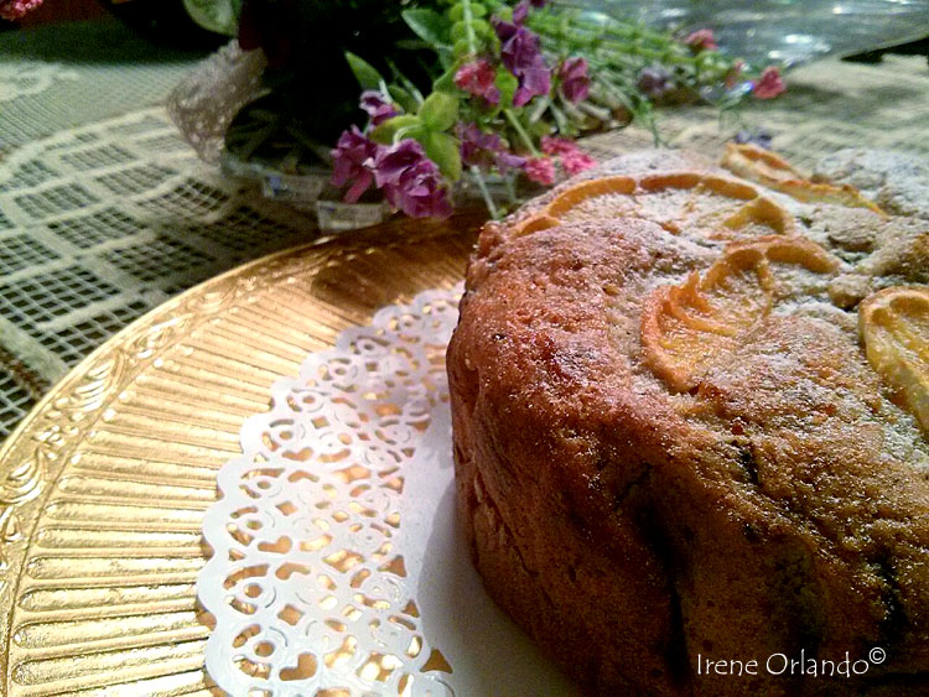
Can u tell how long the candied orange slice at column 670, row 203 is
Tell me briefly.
Roughly 7 centimetres at its longest.
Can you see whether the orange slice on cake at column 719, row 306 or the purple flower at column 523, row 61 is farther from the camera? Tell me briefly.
That would be the purple flower.
